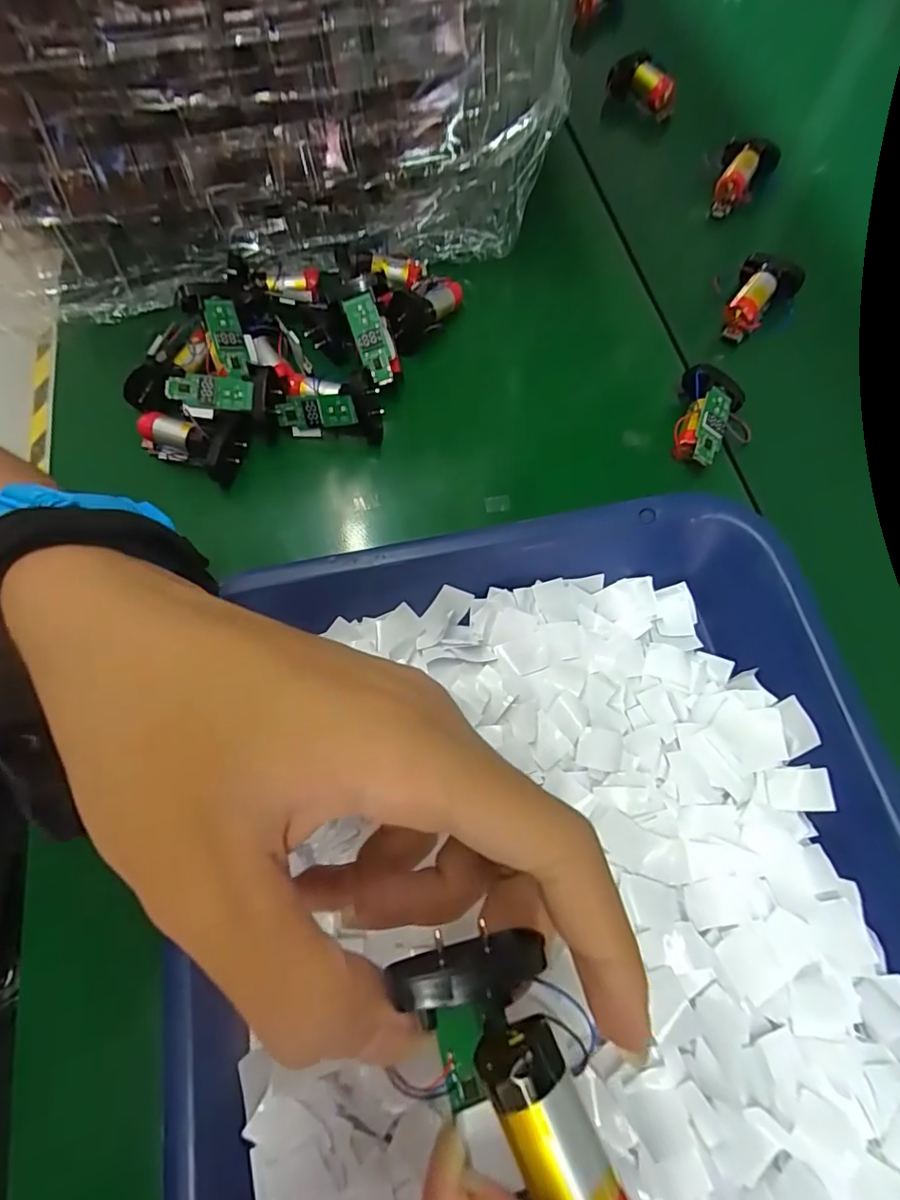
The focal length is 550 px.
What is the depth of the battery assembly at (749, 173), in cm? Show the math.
Edge pixels: (748, 138), (726, 218)
True size ≈ 5.2 cm
Size in pixels = sqrt((748 - 726)^2 + (218 - 138)^2) = 83 px
Depth = focal length * true size / size in pixels = 550 * 5.2 / 83 = 34.5 cm
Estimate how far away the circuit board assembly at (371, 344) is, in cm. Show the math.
Edge pixels: (355, 295), (388, 384)
True size ≈ 4.8 cm
Size in pixels = sqrt((388 - 355)^2 + (384 - 295)^2) = 95 px
Depth = focal length * true size / size in pixels = 550 * 4.8 / 95 = 27.8 cm
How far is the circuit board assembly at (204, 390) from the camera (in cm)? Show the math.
Edge pixels: (165, 390), (253, 395)
True size ≈ 4.3 cm
Size in pixels = sqrt((253 - 165)^2 + (395 - 390)^2) = 88 px
Depth = focal length * true size / size in pixels = 550 * 4.3 / 88 = 26.9 cm
